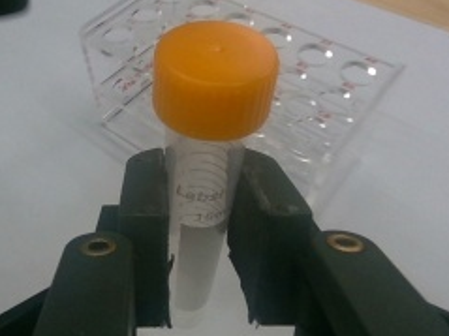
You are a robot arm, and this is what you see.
is the orange cap thinner than 0.05 metres across
A) Yes B) No
Answer:
A
